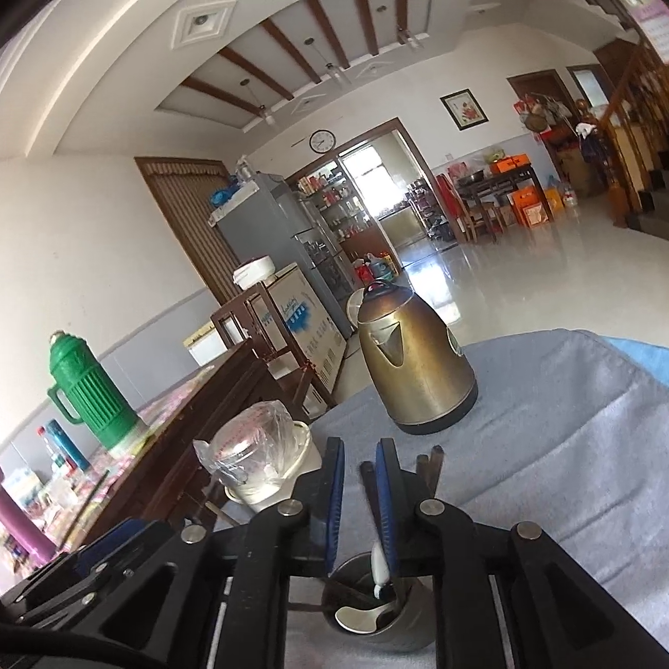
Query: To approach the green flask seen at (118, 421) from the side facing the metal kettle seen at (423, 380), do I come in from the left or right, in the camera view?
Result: right
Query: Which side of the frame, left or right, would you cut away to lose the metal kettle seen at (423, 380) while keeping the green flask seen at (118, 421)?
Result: right
